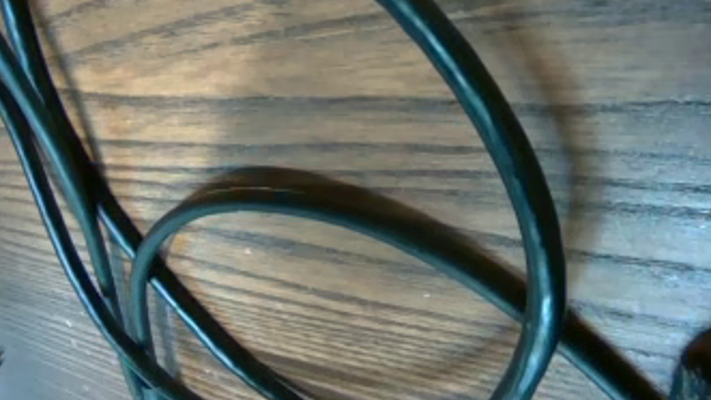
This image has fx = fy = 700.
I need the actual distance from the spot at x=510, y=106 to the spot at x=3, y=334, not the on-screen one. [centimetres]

25.1 cm

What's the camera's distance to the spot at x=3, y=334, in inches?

10.8 in

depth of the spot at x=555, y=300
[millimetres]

100 mm

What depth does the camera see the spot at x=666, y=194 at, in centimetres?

8.6 cm

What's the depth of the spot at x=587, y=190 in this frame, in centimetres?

9.2 cm

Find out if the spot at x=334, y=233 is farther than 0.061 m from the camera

yes

